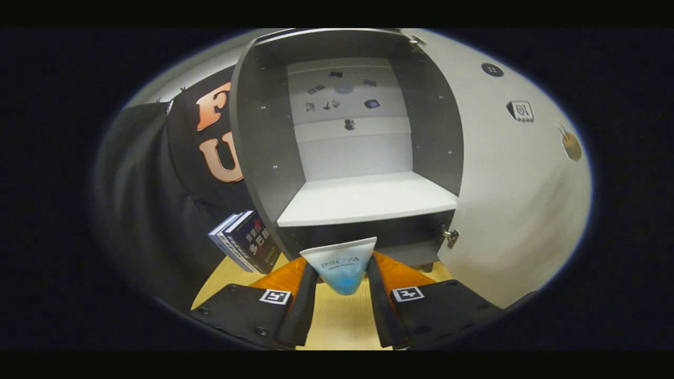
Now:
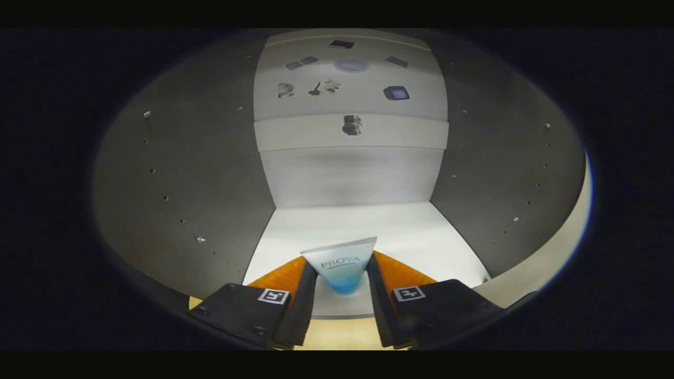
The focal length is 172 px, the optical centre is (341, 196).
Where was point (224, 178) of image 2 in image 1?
[283, 148]
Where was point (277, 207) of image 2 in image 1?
[307, 180]
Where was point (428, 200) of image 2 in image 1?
[412, 170]
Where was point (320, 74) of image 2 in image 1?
[327, 96]
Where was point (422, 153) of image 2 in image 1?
[395, 137]
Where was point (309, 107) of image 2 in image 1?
[325, 116]
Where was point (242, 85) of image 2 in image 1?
[286, 103]
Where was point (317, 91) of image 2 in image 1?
[328, 107]
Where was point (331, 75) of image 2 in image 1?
[334, 96]
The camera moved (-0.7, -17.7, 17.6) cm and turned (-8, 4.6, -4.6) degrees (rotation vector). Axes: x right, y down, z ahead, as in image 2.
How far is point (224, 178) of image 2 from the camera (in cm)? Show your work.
In image 1: (283, 148)
Lens distortion: too large to triangulate
Depth ~ 19.1 cm
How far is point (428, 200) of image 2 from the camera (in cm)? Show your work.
In image 1: (412, 170)
Lens distortion: too large to triangulate
Depth ~ 38.6 cm
